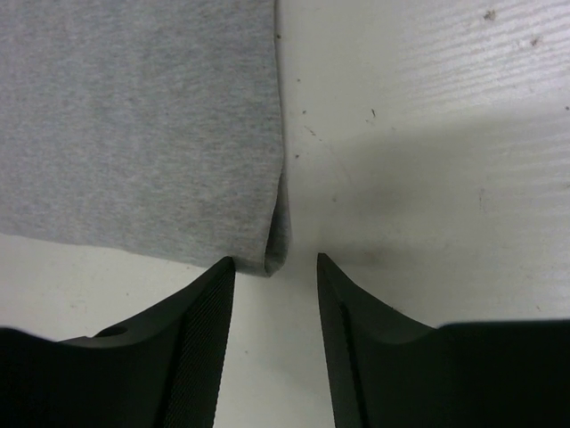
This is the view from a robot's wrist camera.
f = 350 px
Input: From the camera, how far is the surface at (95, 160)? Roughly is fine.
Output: 21 cm
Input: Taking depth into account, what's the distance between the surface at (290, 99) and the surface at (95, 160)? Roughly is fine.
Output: 14 cm
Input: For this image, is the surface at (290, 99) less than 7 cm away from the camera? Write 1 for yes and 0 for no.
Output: 0
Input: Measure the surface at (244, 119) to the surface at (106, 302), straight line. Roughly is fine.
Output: 17 cm
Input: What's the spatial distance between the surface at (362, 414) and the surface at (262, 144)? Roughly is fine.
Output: 11 cm
